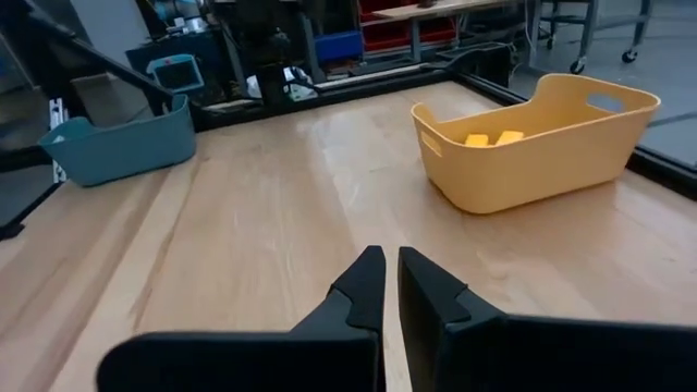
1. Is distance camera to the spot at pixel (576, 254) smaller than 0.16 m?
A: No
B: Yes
A
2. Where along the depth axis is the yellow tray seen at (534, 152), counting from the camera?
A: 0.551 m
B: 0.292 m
B
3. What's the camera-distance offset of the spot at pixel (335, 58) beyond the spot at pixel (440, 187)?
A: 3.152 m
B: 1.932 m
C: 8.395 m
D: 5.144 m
A
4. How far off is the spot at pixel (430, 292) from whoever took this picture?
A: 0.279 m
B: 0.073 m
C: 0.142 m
B
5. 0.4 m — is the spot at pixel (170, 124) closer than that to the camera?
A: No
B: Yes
A
